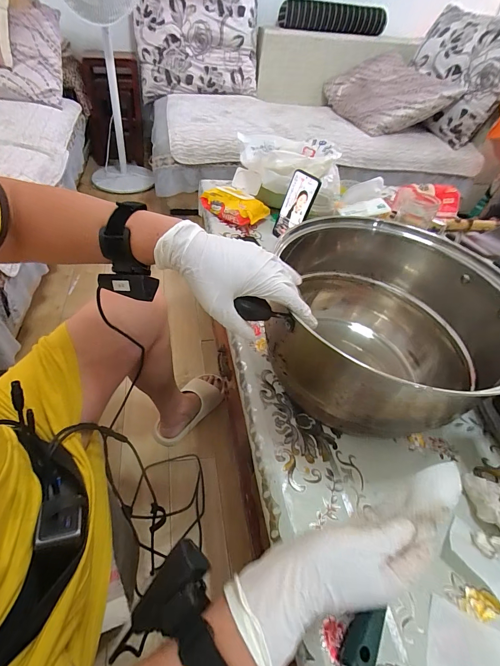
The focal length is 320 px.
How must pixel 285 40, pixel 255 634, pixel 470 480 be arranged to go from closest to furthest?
pixel 255 634 < pixel 470 480 < pixel 285 40

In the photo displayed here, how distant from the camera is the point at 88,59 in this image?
4.772 feet

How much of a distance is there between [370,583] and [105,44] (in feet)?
6.48

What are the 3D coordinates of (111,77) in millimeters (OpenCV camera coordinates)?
(-689, -1255, 1427)

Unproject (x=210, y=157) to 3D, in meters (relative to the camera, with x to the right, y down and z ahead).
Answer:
(-0.186, -0.761, 1.332)

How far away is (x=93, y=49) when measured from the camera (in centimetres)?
137.5

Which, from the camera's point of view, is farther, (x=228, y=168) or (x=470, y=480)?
(x=228, y=168)

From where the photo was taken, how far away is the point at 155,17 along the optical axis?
1411 millimetres

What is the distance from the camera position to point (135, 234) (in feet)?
1.03

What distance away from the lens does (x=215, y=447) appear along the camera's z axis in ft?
2.84

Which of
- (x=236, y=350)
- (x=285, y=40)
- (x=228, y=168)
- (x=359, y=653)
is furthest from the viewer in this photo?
(x=285, y=40)

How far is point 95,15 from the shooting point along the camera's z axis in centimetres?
117.8

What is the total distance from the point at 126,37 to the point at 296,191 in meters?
1.54

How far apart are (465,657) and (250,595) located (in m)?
0.23

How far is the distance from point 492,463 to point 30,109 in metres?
1.82

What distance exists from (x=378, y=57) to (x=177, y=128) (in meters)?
1.41

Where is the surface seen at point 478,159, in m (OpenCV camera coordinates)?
(1.059, -0.837, 1.640)

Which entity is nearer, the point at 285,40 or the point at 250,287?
the point at 250,287

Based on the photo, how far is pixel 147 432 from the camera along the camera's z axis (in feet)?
2.82

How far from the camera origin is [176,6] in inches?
52.29

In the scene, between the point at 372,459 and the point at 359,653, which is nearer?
the point at 359,653

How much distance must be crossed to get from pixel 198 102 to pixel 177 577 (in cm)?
196.5

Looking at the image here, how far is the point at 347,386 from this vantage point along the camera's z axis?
36.3 centimetres
